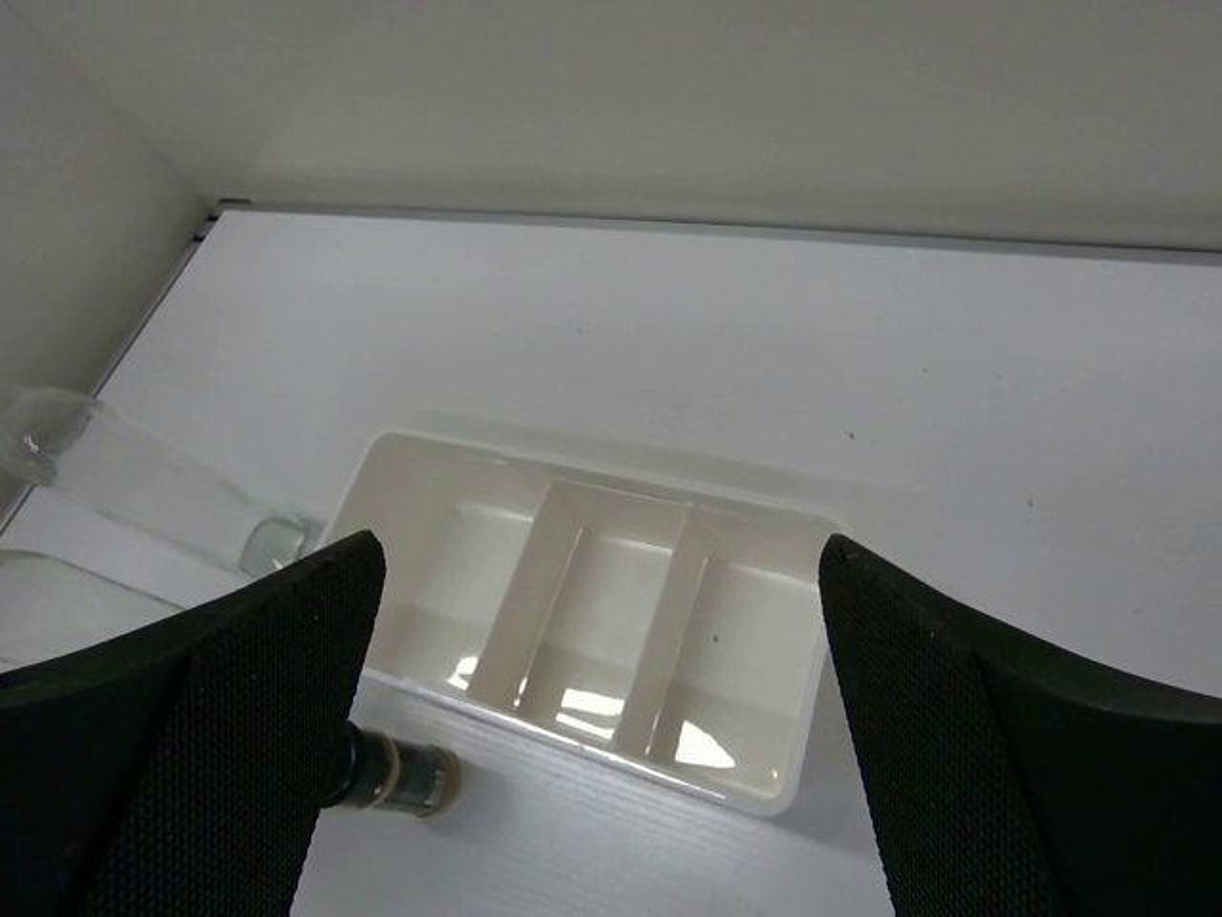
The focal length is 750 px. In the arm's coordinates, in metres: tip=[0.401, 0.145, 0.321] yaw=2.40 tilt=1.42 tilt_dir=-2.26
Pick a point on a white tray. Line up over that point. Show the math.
White tray: at (625, 619)
Where the gripper would land: (779, 768)
Error right in the image: about -0.084 m
Error up in the image: about 0.087 m
Image right, in the arm's axes = (cos(yaw), sin(yaw)) = (cos(2.40), sin(2.40)) = (-0.737, 0.675)
Image up, in the arm's axes = (-sin(yaw), cos(yaw)) = (-0.675, -0.737)
Move = error right * image right + error up * image up = -0.084 * (-0.737, 0.675) + 0.087 * (-0.675, -0.737) = (0.003, -0.121) m
Goal = tip + move = (0.401, 0.145) + (0.003, -0.121) = (0.404, 0.024) m
Distance to move = sqrt(0.003^2 + (-0.121)^2) = 0.121 m
Already lined up (within 0.02 m)? 0.121 >= 0.02, so no
